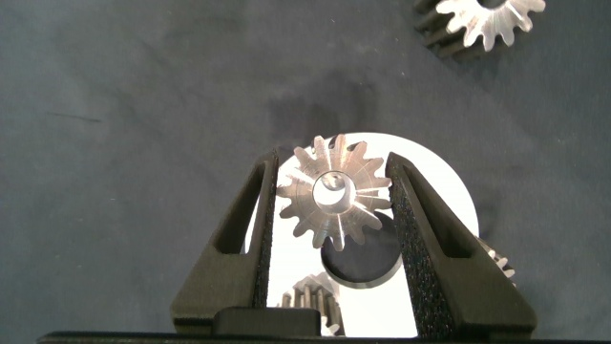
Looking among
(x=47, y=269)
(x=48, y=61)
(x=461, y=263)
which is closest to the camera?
(x=461, y=263)

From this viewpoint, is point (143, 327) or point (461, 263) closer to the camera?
point (461, 263)

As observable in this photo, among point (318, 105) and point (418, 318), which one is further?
point (318, 105)

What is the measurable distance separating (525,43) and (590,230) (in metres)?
0.125

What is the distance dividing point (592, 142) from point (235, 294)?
0.734 ft

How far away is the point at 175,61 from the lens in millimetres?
169

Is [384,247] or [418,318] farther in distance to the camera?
[384,247]

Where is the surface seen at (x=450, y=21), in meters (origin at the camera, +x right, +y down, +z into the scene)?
(0.065, -0.067, 0.138)

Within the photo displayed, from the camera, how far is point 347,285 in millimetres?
190

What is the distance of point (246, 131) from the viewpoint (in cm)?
17.6

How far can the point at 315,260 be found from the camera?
0.608 ft

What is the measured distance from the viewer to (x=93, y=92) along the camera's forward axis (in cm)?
17.1

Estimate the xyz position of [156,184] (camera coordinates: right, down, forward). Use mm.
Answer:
(-88, 8, 181)

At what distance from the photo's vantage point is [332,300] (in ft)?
0.609

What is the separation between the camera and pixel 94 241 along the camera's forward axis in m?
0.187

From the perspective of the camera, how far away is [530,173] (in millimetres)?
186

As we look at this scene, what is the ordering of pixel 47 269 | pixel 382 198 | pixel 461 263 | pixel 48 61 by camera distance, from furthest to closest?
pixel 47 269 > pixel 48 61 > pixel 382 198 > pixel 461 263

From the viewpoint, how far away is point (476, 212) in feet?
0.620

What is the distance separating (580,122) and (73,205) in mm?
305

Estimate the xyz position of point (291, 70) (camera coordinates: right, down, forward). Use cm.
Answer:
(-0.7, -5.6, 17.1)

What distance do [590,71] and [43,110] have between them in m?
0.311

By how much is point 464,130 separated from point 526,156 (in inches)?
1.67

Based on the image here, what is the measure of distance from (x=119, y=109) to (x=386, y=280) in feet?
0.607
